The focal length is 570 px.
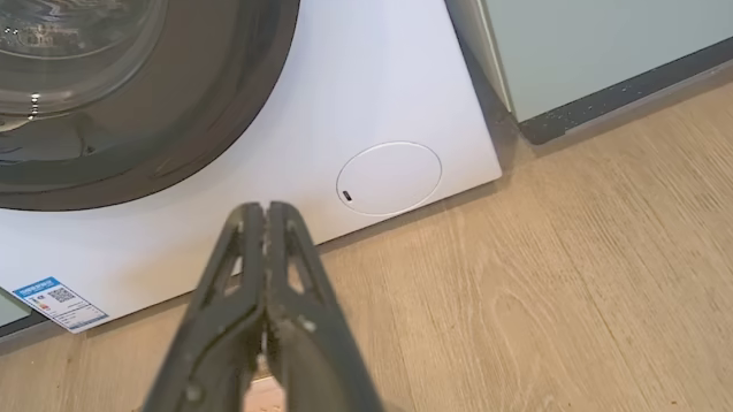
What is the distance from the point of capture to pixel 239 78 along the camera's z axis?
1.459ft

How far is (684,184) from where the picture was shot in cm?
61.1

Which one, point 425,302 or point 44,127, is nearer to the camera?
point 44,127

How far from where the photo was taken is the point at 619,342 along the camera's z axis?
0.548 metres

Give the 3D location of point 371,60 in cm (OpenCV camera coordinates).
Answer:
(0.4, -13.0, 50.5)

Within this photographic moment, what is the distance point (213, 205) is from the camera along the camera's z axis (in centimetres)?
60.2

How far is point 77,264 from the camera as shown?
0.637 metres

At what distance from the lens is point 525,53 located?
0.550m

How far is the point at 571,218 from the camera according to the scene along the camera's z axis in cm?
63.3

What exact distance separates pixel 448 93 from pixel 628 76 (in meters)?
0.185

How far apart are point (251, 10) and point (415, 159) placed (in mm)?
261

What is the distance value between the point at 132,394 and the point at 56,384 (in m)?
0.144

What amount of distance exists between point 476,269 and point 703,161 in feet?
0.799

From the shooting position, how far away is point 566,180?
2.163 ft

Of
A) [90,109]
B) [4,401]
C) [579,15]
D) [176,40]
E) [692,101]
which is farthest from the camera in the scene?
[4,401]

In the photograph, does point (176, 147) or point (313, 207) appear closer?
point (176, 147)

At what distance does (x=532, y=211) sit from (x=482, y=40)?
0.678ft

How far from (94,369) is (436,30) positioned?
60.9cm

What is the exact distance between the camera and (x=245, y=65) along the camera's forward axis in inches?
17.18

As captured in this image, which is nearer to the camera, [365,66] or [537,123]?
[365,66]

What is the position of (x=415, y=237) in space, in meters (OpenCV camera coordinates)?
(0.053, 0.034, 0.680)

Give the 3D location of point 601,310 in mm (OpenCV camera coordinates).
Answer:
(205, 90, 569)

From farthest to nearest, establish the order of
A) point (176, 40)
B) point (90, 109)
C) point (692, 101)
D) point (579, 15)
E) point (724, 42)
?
point (692, 101) > point (724, 42) > point (579, 15) > point (90, 109) > point (176, 40)
